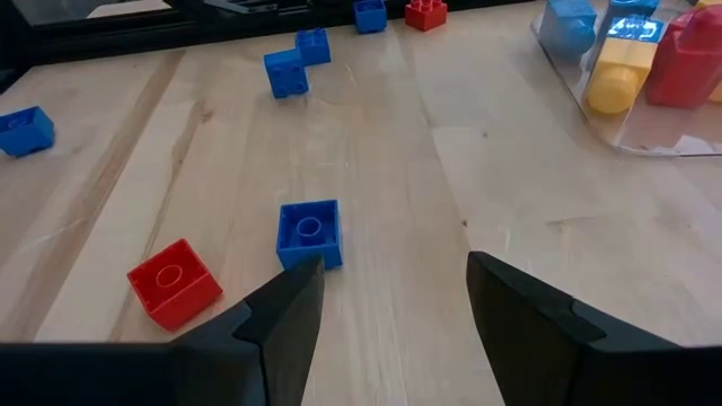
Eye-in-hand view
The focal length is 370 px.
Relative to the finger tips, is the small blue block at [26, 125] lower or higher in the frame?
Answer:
higher
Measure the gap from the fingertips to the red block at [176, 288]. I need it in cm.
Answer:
12.5 cm
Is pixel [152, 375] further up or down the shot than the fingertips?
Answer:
down
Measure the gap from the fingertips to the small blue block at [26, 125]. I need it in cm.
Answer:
34.3 cm
